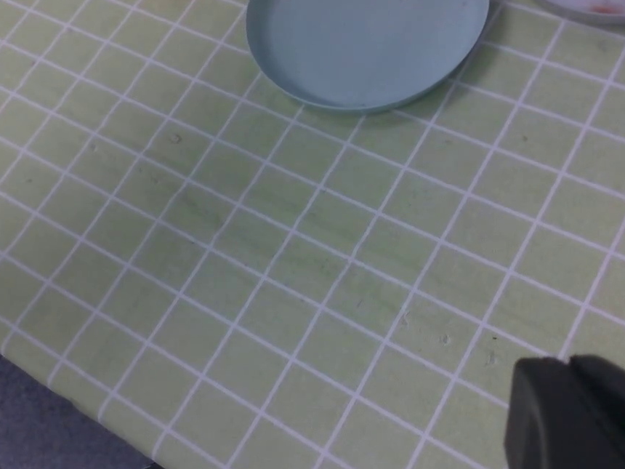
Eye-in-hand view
the point at (119,121) range from camera ... 54.2 cm.
which farther the point at (110,274) or the point at (77,37) ... The point at (77,37).
distance from camera to the point at (240,161) ... 50.3 cm.
distance camera to the point at (511,216) ... 44.5 cm.
distance from the point at (119,121) to the point at (288,261) ... 19.7 cm.
the point at (77,37)–the point at (517,49) distance ... 37.4 cm.
measured distance the point at (511,216) to the point at (240,161) ... 20.2 cm.
the point at (288,261) z distance from camera ... 46.2 cm.
